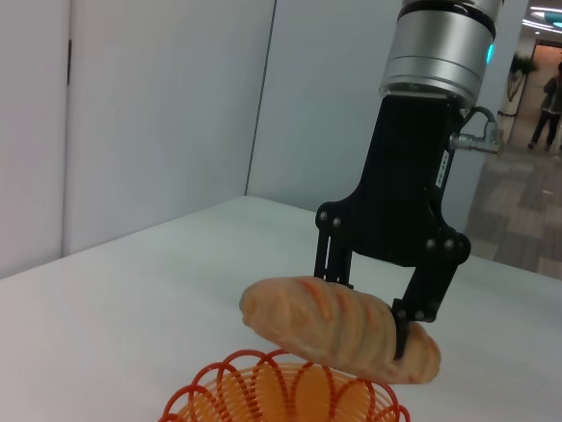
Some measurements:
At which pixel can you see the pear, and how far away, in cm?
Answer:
I can't answer that: there isn't a pear in the photo.
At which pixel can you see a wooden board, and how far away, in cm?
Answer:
I can't spot any wooden board.
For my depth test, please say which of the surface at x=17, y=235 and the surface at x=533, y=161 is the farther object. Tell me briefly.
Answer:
It would be the surface at x=533, y=161.
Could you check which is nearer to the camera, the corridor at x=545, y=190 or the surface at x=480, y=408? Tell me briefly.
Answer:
The surface at x=480, y=408.
